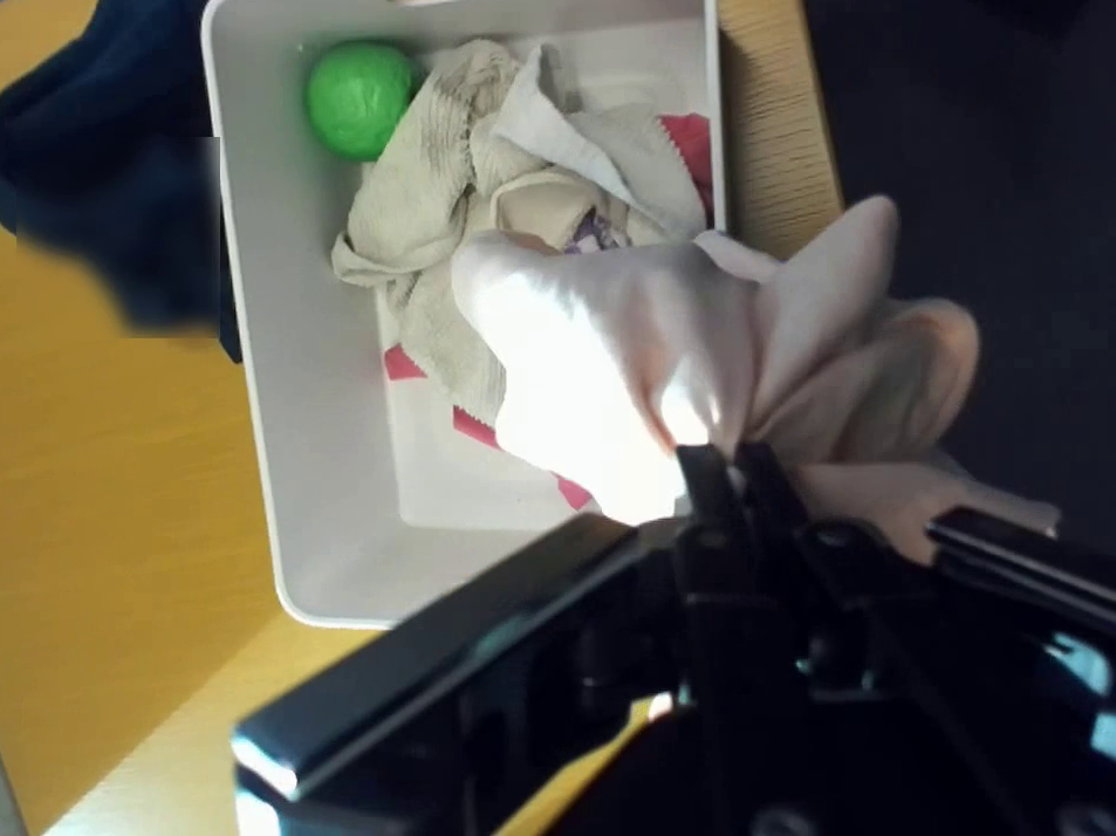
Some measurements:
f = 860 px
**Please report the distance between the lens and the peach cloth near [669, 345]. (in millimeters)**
187 mm

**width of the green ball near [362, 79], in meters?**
0.066 m

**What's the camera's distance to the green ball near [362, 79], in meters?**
0.557 m

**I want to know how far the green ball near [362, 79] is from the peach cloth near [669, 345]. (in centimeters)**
45.2 cm

